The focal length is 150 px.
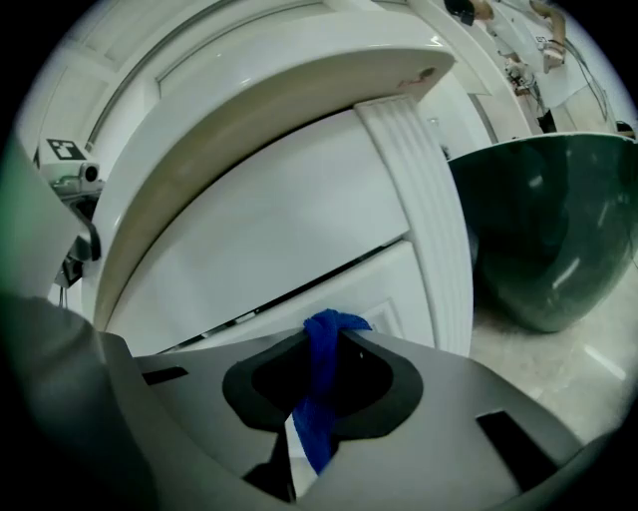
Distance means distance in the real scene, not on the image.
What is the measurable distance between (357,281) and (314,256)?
0.109 ft

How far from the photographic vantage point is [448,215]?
9.1 cm

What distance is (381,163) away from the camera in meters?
0.08

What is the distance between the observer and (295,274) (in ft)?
0.32

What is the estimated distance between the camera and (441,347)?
12.1 centimetres

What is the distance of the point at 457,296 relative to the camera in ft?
0.35

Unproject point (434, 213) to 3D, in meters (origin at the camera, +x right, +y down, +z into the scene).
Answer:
(0.079, -0.029, 0.090)

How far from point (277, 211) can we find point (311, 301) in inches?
2.47

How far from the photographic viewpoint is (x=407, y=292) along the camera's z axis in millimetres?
103

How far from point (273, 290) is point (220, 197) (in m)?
0.07

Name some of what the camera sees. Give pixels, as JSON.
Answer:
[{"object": "blue cloth", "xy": [319, 400]}]

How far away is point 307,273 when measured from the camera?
0.10 meters

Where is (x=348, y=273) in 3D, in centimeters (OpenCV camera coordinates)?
(1.7, 1.3, 9.9)

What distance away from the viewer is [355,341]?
0.260 ft

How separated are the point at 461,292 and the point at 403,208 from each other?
0.329 feet
